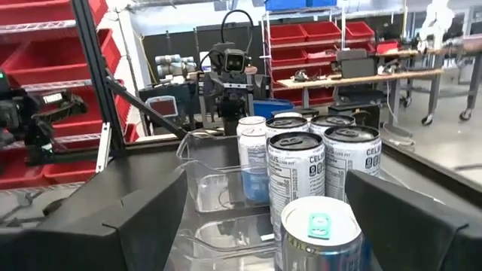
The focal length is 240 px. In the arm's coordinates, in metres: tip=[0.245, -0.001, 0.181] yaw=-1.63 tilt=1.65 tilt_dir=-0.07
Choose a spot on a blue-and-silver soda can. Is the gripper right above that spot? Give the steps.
Blue-and-silver soda can: pixel (321, 241)
Where the gripper would land: below the picture
Gap right in the picture ≈ 0.032 m
Gap up in the picture ≈ 0.023 m
Picture right, in the arm's axes = (cos(yaw), sin(yaw)) = (cos(-1.63), sin(-1.63)) = (-0.059, -0.998)
Picture up, in the arm's axes = (-sin(yaw), cos(yaw)) = (0.998, -0.059)
Move = gap right × picture right + gap up × picture up = 0.032 × (-0.059, -0.998) + 0.023 × (0.998, -0.059) = (0.021, -0.033) m
New position = tip + move = (0.245, -0.001) + (0.021, -0.033) = (0.266, -0.034) m
Length of the move = √(0.021² + (-0.033)²) = 0.039 m
Lined up (within 0.02 m)? 0.039 ≥ 0.02, so no
